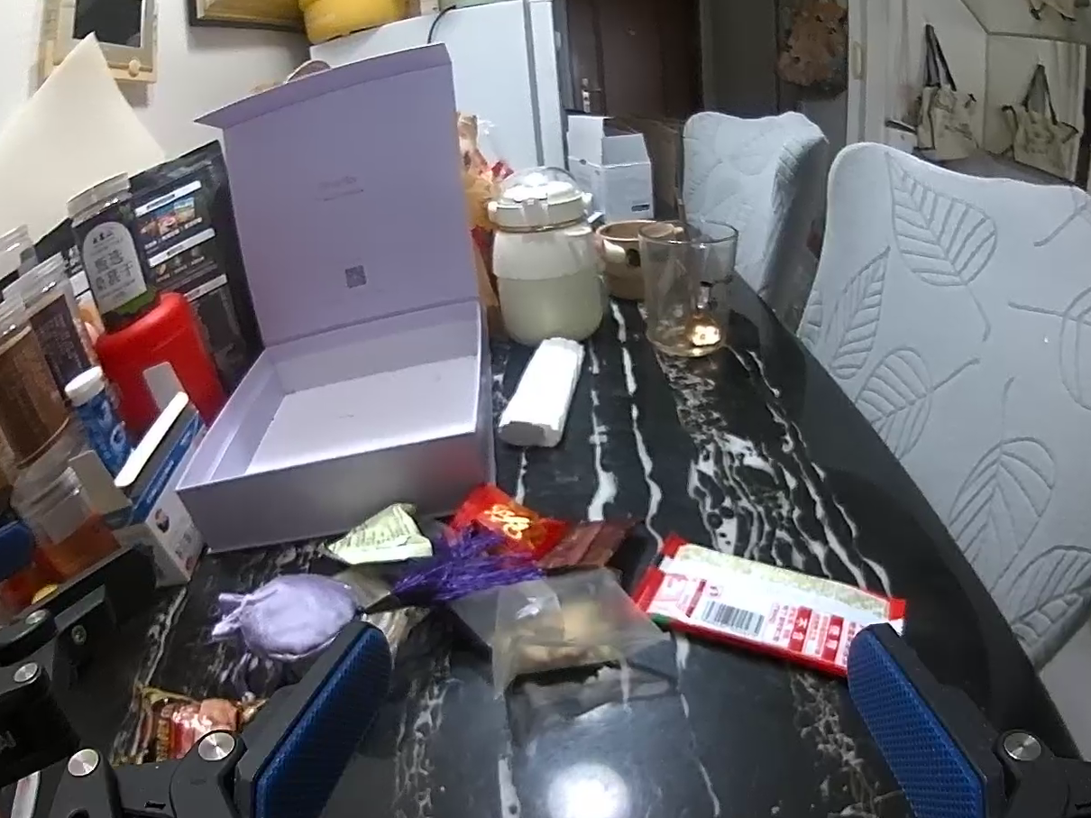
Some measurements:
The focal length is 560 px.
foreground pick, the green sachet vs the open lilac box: the green sachet
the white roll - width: 4.6 centimeters
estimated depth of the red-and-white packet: 26.0 centimeters
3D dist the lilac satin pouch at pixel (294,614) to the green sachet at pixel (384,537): 7.8 centimeters
